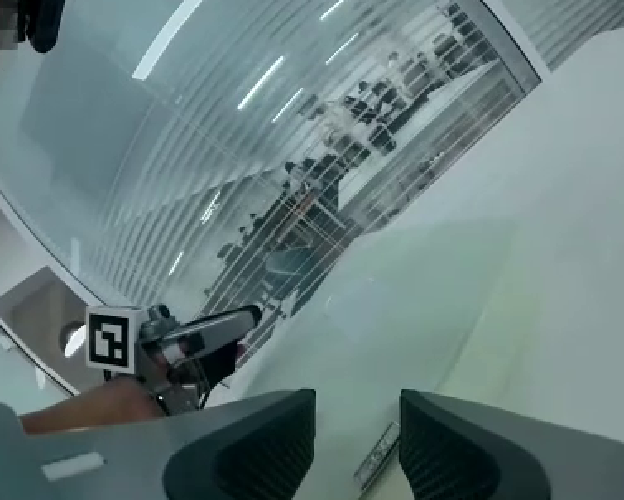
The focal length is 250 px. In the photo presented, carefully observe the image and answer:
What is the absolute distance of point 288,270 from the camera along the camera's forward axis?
1.785 feet

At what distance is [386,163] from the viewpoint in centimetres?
44.6

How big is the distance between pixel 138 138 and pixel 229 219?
261mm

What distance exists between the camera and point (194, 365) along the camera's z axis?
0.273 m

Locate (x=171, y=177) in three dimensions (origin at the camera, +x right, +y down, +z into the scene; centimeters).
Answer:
(-29.0, -14.8, 49.0)

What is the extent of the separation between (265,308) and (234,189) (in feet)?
0.903

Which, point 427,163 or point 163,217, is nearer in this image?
point 427,163

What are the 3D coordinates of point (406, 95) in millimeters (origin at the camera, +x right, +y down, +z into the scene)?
(160, -283, 395)

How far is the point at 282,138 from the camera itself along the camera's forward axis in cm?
44.9

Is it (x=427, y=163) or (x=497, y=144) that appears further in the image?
(x=427, y=163)

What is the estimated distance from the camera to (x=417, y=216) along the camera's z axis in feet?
1.281

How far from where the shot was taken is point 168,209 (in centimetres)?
51.7

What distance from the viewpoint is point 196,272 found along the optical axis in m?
0.568

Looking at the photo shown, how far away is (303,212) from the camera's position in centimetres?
49.8

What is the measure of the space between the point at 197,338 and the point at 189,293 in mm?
385

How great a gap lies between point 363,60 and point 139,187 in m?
0.509

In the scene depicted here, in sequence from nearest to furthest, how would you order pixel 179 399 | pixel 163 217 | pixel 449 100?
1. pixel 179 399
2. pixel 449 100
3. pixel 163 217

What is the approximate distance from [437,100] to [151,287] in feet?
2.484

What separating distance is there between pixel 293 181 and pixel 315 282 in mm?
218

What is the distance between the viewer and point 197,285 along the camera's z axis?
1.905 ft

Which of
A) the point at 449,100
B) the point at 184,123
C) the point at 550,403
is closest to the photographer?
the point at 550,403

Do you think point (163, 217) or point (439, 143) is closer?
point (439, 143)

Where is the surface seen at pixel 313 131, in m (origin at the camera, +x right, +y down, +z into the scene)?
(-0.001, -0.215, 0.440)
